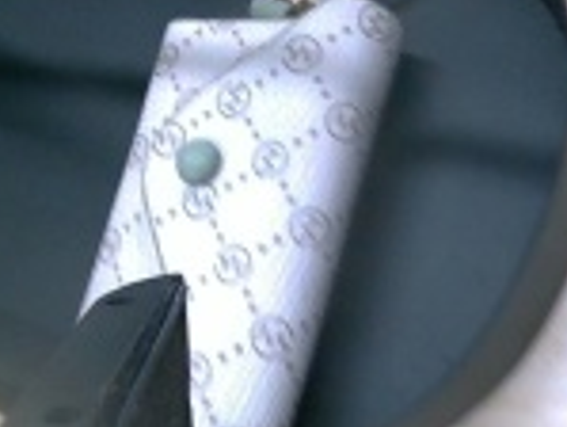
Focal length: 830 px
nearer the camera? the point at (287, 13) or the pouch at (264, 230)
The pouch at (264, 230)

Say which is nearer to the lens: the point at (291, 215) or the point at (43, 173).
The point at (291, 215)

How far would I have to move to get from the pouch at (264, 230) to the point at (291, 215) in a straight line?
0.7 centimeters

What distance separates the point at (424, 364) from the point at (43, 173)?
13.1 centimeters

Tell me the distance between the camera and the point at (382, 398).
17.7 centimeters

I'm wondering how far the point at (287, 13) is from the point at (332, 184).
5.2 centimeters

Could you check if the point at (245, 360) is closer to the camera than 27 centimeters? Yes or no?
Yes

